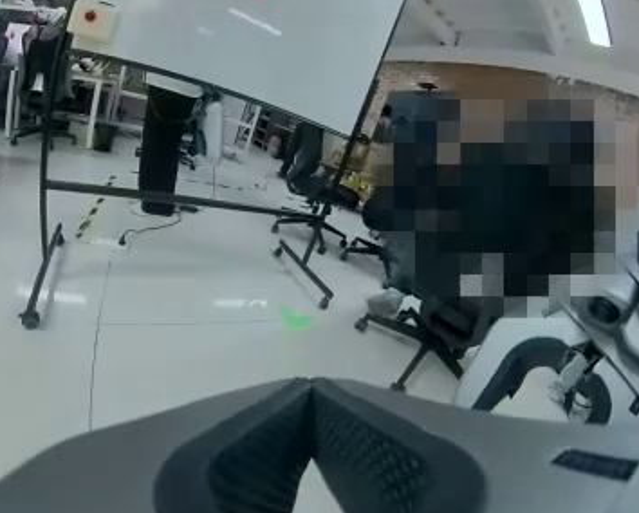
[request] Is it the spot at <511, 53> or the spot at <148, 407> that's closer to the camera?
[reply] the spot at <148, 407>
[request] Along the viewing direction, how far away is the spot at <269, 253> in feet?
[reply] 6.0 feet
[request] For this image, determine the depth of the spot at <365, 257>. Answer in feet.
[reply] 7.9 feet
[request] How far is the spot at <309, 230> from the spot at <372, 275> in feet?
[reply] 2.4 feet
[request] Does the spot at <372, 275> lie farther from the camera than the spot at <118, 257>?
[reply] yes
